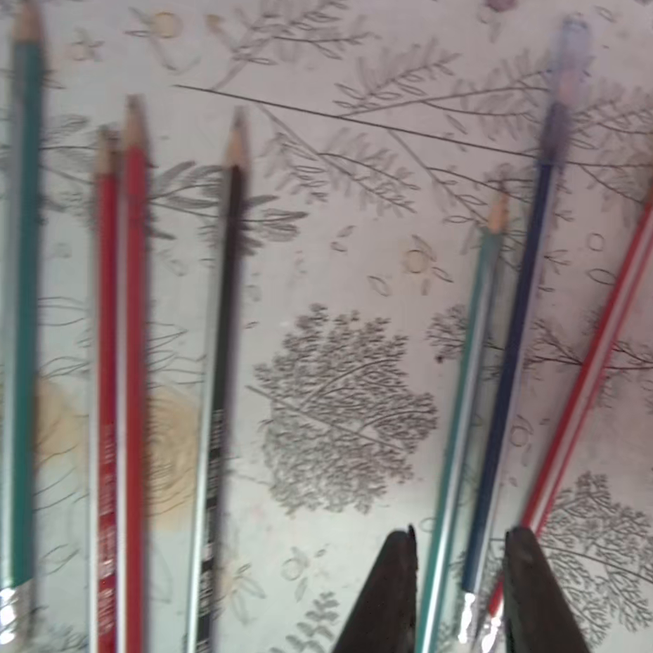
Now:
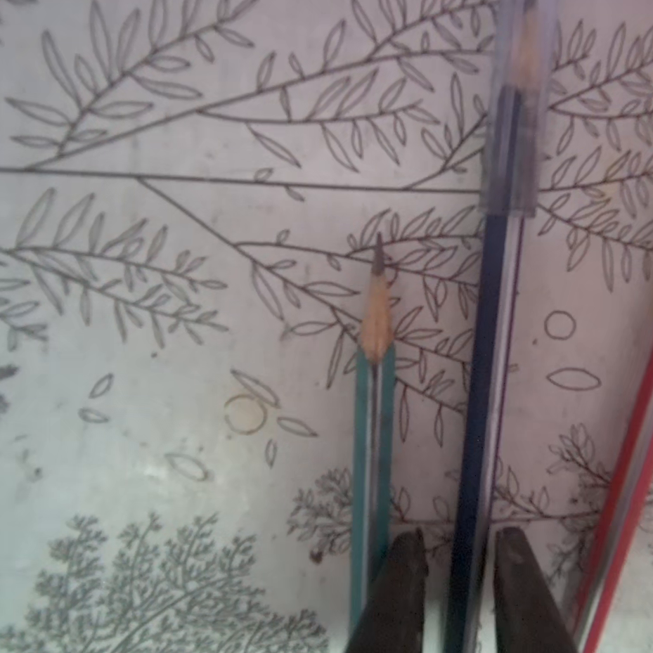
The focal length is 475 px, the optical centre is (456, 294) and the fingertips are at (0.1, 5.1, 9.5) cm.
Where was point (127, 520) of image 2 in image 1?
[340, 311]
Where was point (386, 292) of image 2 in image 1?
[503, 204]
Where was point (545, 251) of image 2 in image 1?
[590, 198]
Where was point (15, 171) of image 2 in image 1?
[332, 116]
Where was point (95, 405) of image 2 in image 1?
[340, 241]
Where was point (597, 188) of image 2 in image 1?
[622, 168]
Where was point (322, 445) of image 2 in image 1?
[453, 288]
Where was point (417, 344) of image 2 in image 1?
[514, 239]
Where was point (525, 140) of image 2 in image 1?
[565, 129]
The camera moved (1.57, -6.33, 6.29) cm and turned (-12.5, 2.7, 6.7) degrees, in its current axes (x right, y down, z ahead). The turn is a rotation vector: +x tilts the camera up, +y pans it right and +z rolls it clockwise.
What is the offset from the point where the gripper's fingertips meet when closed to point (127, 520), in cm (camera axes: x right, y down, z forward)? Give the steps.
Match in image 1: (340, 311)
Lens distortion: small
With the camera's turn undone = (340, 311) rotated by (12.5, -2.7, -6.7) degrees = (311, 221)
Disparity in y = 221 − 520 = -299 px
Pixels from centre = 221 − 294 = -73 px
Depth = (focal length × move down − pixels from centre × move ahead) / disparity = (475 × (-6.33) − (-73) × 6.29) / (-299) = (-3006.75 − (-459.17)) / (-299) = -2547.58 / (-299) = 8.5 cm
Right of the camera ≈ -5.9 cm
Down from the camera ≈ 3.8 cm
Offset = (right, down, depth) − fingertips = (-5.9, 3.8, 8.5) − (0.1, 5.1, 9.5) = (-6.0, -1.3, -1.0) cm
Between the fingers? no
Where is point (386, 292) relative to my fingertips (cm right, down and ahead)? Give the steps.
Match in image 1: (503, 204)
Lens distortion: small
With the camera's turn undone = (503, 204) rotated by (12.5, -2.7, -6.7) degrees = (465, 87)
Disparity in y = 87 − 292 = -205 px
Pixels from centre = 87 − 294 = -207 px
Depth = (focal length × move down − pixels from centre × move ahead) / disparity = (475 × (-6.33) − (-207) × 6.29) / (-205) = (-3006.75 − (-1302.03)) / (-205) = -1704.72 / (-205) = 8.3 cm
Right of the camera = (x − centre x) × depth / focal length = (386 − 456) × 8.3 / 475 = -1.2 cm
Down from the camera = (y − centre y) × depth / focal length = (292 − 294) × 8.3 / 475 = 0.0 cm
Offset = (right, down, depth) − fingertips = (-1.2, 0.0, 8.3) − (0.1, 5.1, 9.5) = (-1.3, -5.1, -1.2) cm
Between the fingers? no
